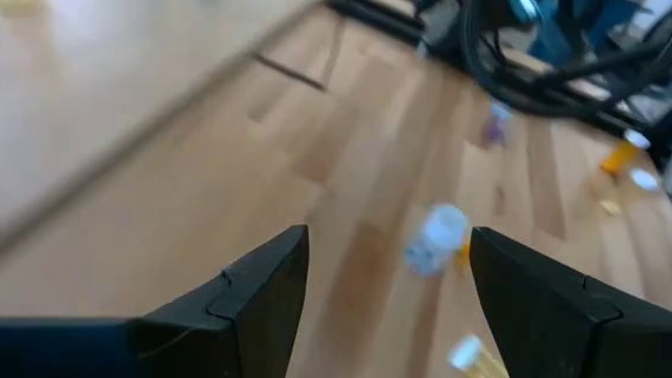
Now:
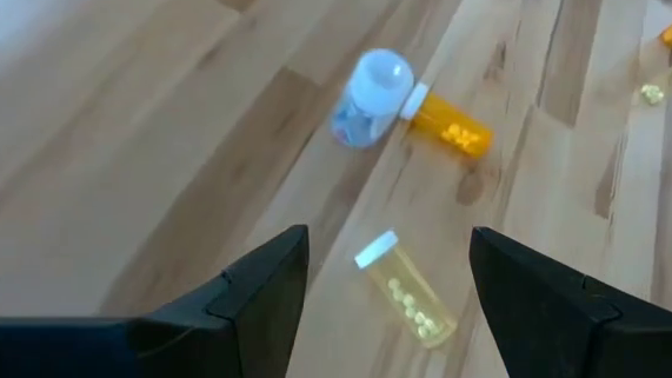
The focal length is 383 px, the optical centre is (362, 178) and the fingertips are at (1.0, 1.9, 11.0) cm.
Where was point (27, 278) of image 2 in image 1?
out of view
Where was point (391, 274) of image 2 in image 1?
[479, 371]
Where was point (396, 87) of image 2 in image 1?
[456, 227]
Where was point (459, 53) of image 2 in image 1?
[472, 197]
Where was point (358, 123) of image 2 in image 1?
[423, 257]
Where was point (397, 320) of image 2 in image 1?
out of view
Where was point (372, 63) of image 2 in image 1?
[440, 214]
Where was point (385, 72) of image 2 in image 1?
[448, 218]
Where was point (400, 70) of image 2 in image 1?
[458, 215]
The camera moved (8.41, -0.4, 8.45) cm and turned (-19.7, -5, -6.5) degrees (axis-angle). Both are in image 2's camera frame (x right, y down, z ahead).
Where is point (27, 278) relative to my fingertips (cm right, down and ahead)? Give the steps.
Match in image 1: out of view, so can't triangulate
Depth ~ 17.6 cm
Right of the camera ~ -15.6 cm
Down from the camera ~ 4.7 cm
Offset = (right, down, depth) - fingertips = (-15.6, 4.7, 17.6) - (1.0, 1.9, 11.0) = (-16.6, 2.8, 6.6) cm
Would closing now pinch that exact spot? no
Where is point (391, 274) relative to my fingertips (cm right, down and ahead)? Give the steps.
Match in image 1: (479, 371)
Lens distortion: small
Without the rotation = (479, 371) rotated by (19.7, 5, 6.5) degrees = (488, 241)
Shift in x = 488 - 391 = 97 px
Pixels from centre = 488 - 362 = 126 px
Depth = (focal length * move right - pixels from centre * move ahead) / shift = (383 * 8.41 - 126 * 8.45) / 97 = (3221.03 - 1064.7) / 97 = 2156.33 / 97 = 22.2 cm
Right of the camera = (x - centre x) * depth / focal length = (391 - 362) * 22.2 / 383 = 1.7 cm
Down from the camera = (y - centre y) * depth / focal length = (274 - 178) * 22.2 / 383 = 5.6 cm
Offset = (right, down, depth) - fingertips = (1.7, 5.6, 22.2) - (1.0, 1.9, 11.0) = (0.7, 3.7, 11.2) cm
Would closing now pinch that exact spot? no
